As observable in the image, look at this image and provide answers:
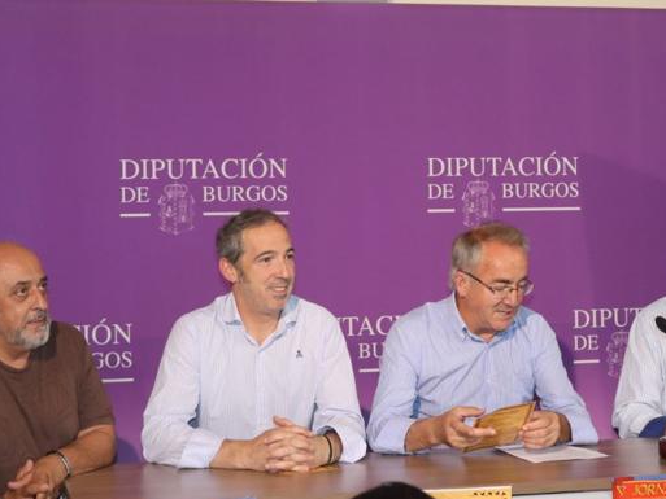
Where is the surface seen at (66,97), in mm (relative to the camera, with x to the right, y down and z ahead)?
(-1050, -600, 4517)

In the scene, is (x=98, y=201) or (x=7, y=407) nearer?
(x=7, y=407)

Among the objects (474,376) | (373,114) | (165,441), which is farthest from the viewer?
(373,114)

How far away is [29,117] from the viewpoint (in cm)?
448

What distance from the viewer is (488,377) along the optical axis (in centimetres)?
393

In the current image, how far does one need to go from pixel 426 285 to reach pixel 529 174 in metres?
0.65

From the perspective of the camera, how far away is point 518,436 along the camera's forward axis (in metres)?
3.29

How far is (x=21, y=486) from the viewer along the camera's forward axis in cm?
316

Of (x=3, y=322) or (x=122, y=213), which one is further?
(x=122, y=213)

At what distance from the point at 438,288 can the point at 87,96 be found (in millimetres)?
1615

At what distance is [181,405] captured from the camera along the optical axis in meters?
3.60

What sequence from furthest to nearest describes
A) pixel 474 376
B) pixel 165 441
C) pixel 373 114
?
pixel 373 114 → pixel 474 376 → pixel 165 441

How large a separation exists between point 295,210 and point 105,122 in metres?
0.83

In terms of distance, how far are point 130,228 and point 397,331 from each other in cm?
128

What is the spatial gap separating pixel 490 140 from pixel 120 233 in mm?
1579

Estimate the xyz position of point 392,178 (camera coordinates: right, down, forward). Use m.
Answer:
(0.25, -0.29, 4.69)

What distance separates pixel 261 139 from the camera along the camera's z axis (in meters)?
4.64

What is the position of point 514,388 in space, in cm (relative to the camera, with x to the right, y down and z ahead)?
(63, 48, 394)

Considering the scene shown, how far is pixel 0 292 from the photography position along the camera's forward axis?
12.0 ft

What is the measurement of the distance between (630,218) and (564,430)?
1620 mm

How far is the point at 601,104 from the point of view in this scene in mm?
4854

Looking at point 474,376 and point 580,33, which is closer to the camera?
point 474,376

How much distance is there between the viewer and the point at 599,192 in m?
4.83
